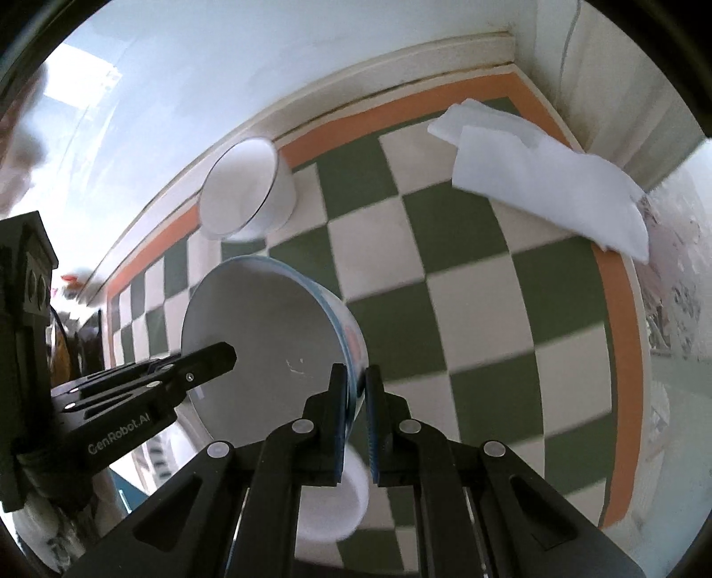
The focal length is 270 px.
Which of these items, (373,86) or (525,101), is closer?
(525,101)

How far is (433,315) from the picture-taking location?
0.729 ft

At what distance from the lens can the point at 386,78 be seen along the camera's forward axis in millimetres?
234

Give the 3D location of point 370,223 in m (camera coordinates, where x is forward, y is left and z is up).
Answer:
(0.248, -0.013, 0.072)

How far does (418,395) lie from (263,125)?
0.341 meters

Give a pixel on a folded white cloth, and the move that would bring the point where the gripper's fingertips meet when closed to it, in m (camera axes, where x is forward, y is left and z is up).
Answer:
(548, 191), offset (0.048, -0.160, 0.128)

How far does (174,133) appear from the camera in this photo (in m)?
0.232

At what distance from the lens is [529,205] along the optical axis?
18.8cm

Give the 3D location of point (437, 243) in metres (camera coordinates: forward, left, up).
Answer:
(0.224, -0.069, 0.049)

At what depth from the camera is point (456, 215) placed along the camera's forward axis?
0.720 feet

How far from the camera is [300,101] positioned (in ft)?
0.822

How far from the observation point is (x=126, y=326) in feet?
1.393

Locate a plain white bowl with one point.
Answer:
[334,503]

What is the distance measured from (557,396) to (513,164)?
0.659 ft

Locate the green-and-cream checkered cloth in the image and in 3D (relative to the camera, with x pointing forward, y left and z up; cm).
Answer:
(467,289), at (21.3, -9.1, 1.0)

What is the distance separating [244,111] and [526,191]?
0.303 m

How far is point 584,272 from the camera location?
175 mm

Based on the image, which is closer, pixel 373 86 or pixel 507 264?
pixel 507 264

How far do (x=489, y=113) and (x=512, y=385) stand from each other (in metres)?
0.251
